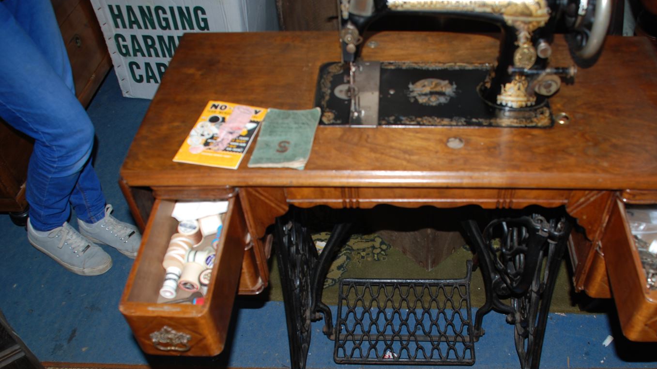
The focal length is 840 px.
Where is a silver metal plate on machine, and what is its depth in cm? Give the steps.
Location: (365, 94)
Edge pixels: (364, 126), (366, 62)
Apparent size = √((366 − 364)² + (126 − 62)²) = 64 px
True size ≈ 10.5 cm
Distance = focal length × true size / apparent size = 840 × 10.5 / 64 = 137.8 cm
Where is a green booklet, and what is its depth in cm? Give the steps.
Location: (285, 138)
Edge pixels: (248, 166), (319, 108)
Apparent size = √((319 − 248)² + (166 − 108)²) = 92 px
True size ≈ 14.2 cm
Distance = focal length × true size / apparent size = 840 × 14.2 / 92 = 129.7 cm
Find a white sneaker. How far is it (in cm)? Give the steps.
Location: (70, 249)
Edge pixels: (27, 229), (109, 268)
Apparent size = √((109 − 27)² + (268 − 229)²) = 91 px
True size ≈ 20.8 cm
Distance = focal length × true size / apparent size = 840 × 20.8 / 91 = 192.0 cm
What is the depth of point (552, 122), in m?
1.325
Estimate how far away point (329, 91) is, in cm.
137.3
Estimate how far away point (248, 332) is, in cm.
185.7
